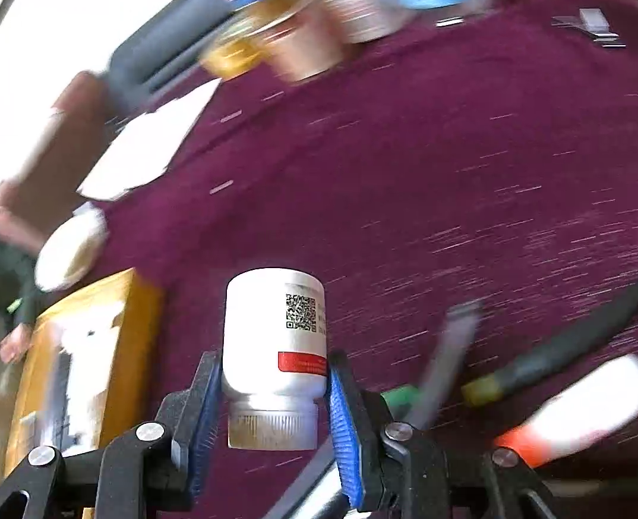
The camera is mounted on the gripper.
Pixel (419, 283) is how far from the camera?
19.9 cm
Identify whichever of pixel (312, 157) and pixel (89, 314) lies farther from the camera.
Pixel (89, 314)
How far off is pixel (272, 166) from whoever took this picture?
32.2 cm
